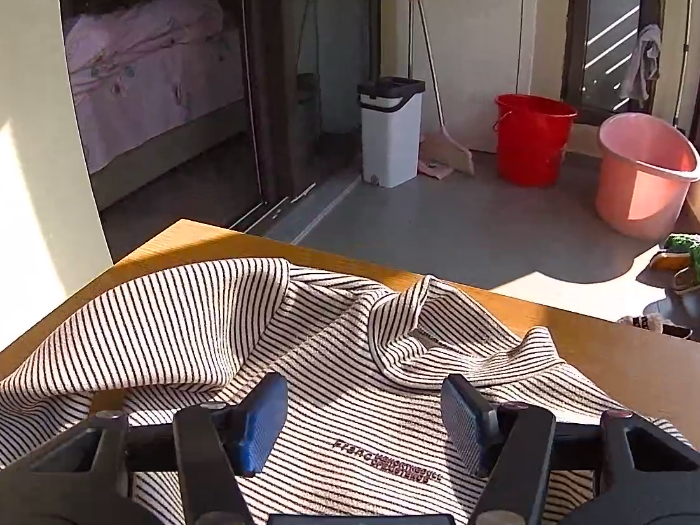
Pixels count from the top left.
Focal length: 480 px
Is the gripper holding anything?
No, its two jaws are open above the striped garment and don't appear to be gripping anything.

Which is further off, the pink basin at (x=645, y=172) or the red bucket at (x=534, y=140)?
the red bucket

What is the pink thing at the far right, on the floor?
A large pink plastic tub

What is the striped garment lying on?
It is lying on a wooden table.

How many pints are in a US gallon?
There are eight pints in a US gallon.

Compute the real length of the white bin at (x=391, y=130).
0.44 m

